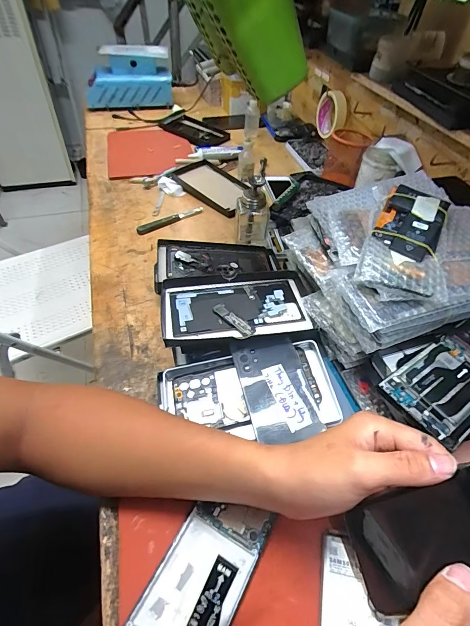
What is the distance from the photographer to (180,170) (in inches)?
28.69

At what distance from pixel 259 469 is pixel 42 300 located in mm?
810

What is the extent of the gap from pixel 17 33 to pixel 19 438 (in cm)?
207.6

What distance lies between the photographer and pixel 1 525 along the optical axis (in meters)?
0.441

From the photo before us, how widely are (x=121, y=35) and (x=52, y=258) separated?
0.919 m

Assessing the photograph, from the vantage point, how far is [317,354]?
41.0 centimetres

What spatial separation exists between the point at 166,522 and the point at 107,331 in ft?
0.804

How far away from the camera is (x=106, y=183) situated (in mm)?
705

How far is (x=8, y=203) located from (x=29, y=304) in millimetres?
1036

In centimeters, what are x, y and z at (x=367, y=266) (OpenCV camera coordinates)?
(13.1, -4.6, 34.6)

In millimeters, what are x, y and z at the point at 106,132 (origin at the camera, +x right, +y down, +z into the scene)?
(-322, -452, 877)

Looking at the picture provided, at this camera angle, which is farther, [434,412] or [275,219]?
[275,219]

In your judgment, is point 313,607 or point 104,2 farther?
point 104,2

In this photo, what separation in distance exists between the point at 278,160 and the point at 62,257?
62.5cm

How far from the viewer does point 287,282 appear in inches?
18.66

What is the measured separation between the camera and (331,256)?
0.409 metres

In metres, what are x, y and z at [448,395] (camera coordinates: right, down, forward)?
(0.194, 0.075, 0.319)

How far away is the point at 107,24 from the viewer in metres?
1.288

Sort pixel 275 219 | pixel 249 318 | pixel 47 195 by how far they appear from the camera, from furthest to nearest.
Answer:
pixel 47 195 → pixel 275 219 → pixel 249 318

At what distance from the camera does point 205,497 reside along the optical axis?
11.54 inches

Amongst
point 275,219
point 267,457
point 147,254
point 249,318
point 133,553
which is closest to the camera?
point 267,457

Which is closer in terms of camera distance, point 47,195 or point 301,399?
point 301,399

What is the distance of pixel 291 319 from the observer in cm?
43.2
